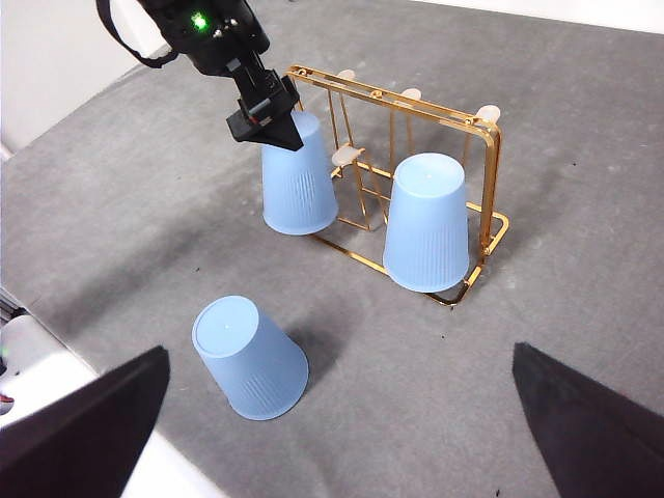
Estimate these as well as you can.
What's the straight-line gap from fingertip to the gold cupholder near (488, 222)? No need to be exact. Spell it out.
thirty-four centimetres
